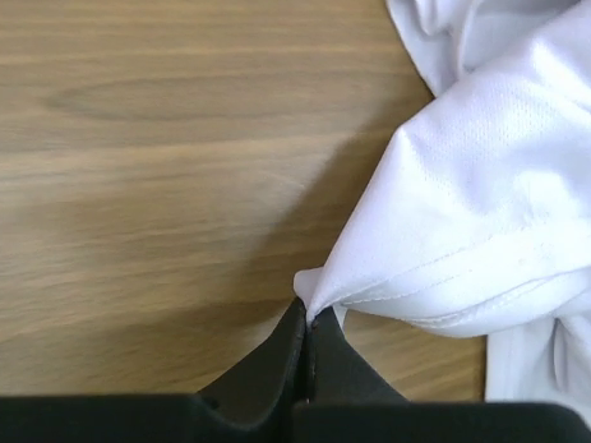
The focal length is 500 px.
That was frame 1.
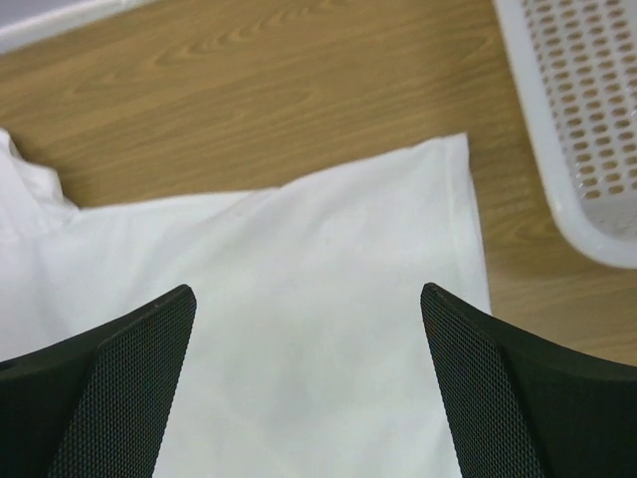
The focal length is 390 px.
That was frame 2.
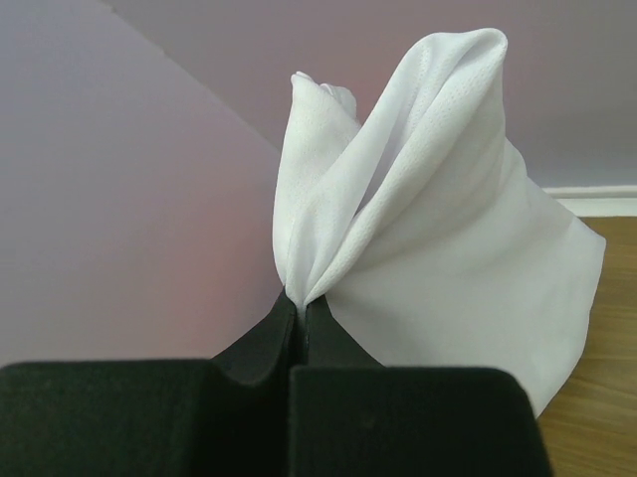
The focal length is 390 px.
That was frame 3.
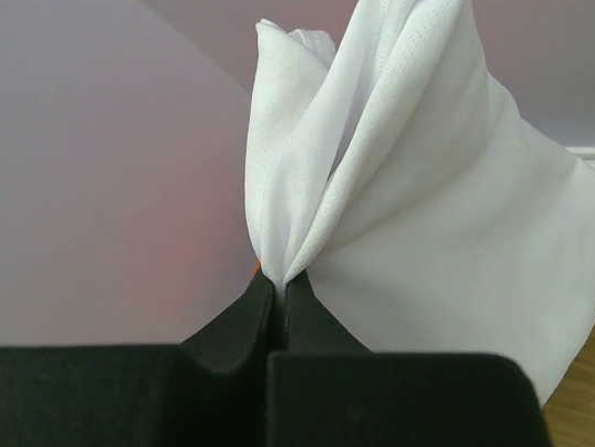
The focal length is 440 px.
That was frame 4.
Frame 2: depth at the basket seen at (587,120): 30 cm
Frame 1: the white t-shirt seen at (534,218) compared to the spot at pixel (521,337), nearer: The white t-shirt seen at (534,218)
